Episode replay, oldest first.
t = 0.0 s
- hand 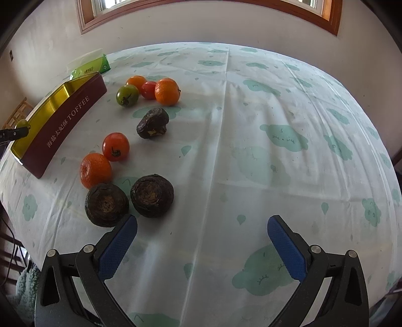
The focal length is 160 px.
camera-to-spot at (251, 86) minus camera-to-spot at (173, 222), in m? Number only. 0.114
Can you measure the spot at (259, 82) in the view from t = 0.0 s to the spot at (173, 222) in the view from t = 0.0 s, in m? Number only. 0.284
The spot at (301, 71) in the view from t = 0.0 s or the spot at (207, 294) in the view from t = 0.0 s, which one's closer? spot at (207, 294) in the view from t = 0.0 s
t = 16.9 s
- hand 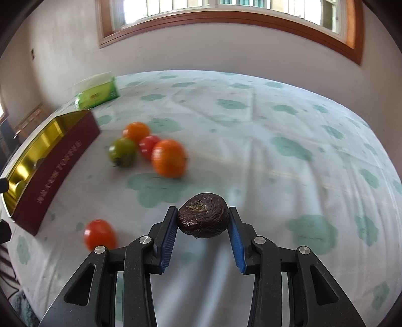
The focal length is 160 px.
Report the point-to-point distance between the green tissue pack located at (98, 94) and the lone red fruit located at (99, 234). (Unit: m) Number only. 0.397
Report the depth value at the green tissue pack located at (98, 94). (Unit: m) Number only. 0.319
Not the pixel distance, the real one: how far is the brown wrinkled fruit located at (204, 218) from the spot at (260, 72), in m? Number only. 0.734
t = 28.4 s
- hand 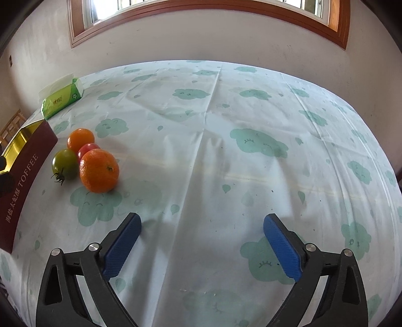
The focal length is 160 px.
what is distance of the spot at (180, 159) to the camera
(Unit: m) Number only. 0.152
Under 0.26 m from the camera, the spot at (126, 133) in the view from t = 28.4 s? Yes
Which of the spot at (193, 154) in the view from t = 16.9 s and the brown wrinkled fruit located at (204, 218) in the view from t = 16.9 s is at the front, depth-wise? brown wrinkled fruit located at (204, 218) in the view from t = 16.9 s
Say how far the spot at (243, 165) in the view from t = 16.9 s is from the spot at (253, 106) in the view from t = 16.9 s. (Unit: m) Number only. 0.167
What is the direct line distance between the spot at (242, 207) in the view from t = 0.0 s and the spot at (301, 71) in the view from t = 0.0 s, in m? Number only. 0.479
